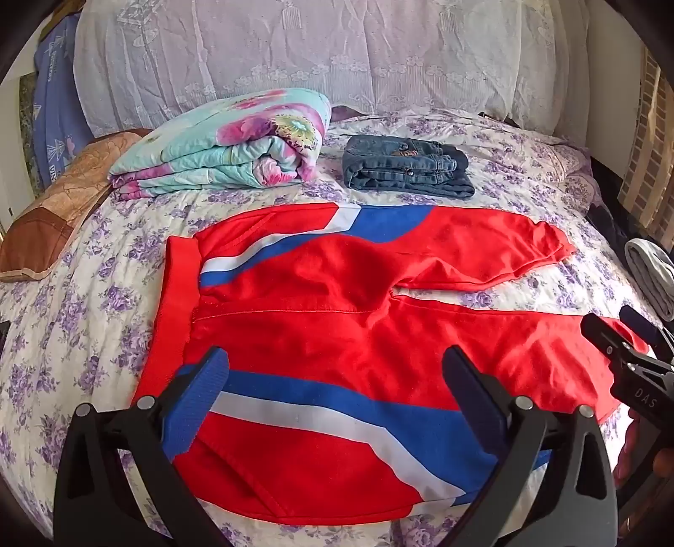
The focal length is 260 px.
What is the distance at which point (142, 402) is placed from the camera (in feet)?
0.200

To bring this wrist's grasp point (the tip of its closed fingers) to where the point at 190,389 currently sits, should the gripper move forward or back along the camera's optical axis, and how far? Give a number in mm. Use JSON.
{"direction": "back", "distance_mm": 56}

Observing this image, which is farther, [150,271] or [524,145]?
[524,145]

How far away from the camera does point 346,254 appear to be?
253 mm

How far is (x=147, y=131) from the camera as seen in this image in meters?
0.558

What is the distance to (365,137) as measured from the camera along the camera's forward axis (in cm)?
49.3

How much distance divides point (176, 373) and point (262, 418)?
8.3 cm

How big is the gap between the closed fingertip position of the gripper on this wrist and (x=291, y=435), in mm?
70

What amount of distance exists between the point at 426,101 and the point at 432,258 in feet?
2.103

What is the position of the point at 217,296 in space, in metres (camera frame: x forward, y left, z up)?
(0.227, 0.111, -0.019)

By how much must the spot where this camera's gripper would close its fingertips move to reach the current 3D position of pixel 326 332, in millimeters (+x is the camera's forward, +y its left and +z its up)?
(73, 6, -9)

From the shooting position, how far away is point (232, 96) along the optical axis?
0.604 m

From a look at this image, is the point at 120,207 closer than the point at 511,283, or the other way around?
the point at 511,283

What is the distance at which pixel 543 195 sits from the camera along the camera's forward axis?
0.511 m

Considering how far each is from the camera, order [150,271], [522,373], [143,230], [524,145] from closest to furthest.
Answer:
[522,373] < [150,271] < [143,230] < [524,145]

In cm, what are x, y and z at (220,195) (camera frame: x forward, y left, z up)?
(38.4, 18.8, 13.4)

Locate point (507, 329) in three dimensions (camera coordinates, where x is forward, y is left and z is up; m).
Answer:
(0.219, -0.177, -0.054)

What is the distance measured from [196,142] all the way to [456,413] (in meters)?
0.502

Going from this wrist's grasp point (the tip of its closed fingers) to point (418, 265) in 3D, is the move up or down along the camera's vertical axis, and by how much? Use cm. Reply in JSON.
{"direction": "up", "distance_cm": 4.6}

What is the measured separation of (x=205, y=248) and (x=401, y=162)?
0.328 metres

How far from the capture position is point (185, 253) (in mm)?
247

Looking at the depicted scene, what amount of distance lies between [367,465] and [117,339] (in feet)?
0.824

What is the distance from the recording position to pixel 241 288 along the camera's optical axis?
0.770 ft

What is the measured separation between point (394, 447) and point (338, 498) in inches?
2.21

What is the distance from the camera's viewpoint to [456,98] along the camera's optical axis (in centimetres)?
57.2

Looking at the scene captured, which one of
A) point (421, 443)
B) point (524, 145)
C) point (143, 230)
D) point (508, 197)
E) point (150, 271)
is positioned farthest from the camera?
point (524, 145)
